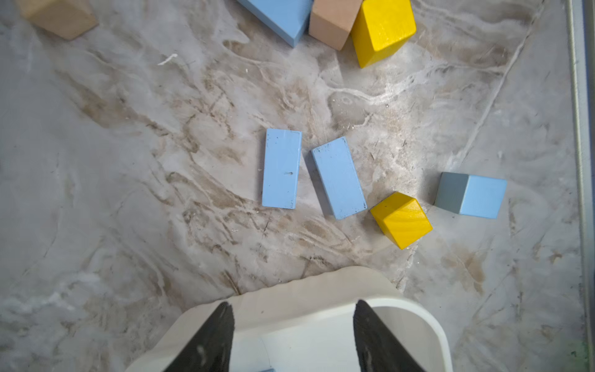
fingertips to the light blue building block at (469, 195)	Right by 135 millimeters, up by 13 millimeters and forward by 79 millimeters.
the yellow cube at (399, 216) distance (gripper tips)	112 millimeters.
